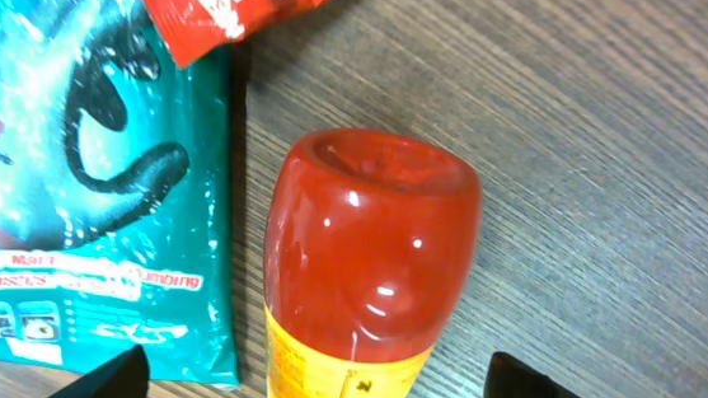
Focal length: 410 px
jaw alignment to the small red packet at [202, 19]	3.2 cm left, then 7.5 cm up
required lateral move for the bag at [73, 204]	Left
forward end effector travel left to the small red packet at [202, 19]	5.6 cm
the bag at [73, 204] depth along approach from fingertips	6.8 cm
